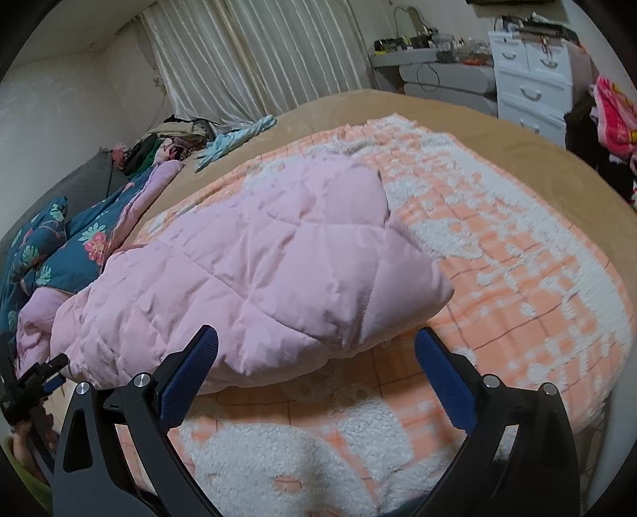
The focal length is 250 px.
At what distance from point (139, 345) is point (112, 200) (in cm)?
134.6

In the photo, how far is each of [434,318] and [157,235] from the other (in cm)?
76.2

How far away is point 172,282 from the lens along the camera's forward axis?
7.96 inches

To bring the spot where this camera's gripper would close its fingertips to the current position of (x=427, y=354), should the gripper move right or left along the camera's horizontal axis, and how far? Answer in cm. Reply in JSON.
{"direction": "right", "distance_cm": 4.9}

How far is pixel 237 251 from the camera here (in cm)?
20.6

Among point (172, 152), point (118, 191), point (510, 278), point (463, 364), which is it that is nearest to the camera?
point (463, 364)

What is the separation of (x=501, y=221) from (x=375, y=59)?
282.2 centimetres

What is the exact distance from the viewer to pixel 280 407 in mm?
184

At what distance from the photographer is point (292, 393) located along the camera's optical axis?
190 millimetres

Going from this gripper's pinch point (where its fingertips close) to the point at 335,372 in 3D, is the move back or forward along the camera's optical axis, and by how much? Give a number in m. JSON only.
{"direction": "forward", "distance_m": 0.063}

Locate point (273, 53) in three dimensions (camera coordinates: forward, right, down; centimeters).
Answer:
(189.1, -46.6, -224.7)

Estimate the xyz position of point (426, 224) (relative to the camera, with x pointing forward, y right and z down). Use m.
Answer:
(0.274, 0.133, -0.045)

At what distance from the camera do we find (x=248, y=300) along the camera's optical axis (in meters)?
0.173

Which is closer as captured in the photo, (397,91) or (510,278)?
(510,278)

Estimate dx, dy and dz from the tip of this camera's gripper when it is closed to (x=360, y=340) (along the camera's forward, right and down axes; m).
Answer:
(0.004, 0.024, 0.009)

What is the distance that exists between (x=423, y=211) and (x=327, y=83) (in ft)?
8.958

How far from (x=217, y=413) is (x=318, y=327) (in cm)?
16.5

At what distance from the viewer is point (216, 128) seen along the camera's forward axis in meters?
2.333

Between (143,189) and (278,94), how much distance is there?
1951mm

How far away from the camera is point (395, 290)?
0.129 metres

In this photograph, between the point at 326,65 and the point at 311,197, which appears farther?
the point at 326,65

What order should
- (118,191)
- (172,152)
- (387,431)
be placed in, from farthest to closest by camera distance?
(172,152)
(118,191)
(387,431)

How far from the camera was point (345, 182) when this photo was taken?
19.3cm

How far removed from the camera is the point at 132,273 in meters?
0.242

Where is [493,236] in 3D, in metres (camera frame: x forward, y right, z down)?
(0.227, 0.204, -0.028)

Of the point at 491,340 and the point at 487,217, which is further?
the point at 487,217

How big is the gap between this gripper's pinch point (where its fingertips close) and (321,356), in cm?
2.2
